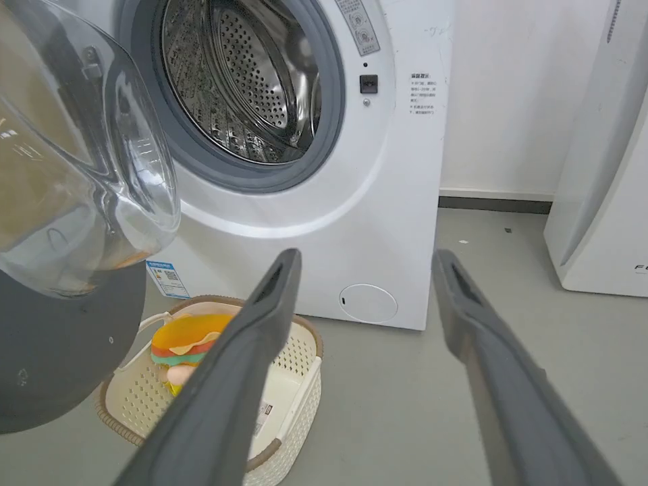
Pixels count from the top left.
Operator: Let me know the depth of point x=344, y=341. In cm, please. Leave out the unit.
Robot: 69.1
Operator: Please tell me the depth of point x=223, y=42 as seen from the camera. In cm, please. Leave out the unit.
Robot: 80.4
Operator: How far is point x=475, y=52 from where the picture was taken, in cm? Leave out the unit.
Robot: 74.5
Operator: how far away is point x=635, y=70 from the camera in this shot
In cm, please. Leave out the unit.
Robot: 44.1
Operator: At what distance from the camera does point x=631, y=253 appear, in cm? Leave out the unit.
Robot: 58.2
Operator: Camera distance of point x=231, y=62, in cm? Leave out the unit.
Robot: 82.6
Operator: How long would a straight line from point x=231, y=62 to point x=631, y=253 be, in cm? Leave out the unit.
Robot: 98.3
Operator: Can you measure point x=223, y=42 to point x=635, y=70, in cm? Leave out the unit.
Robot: 83.0
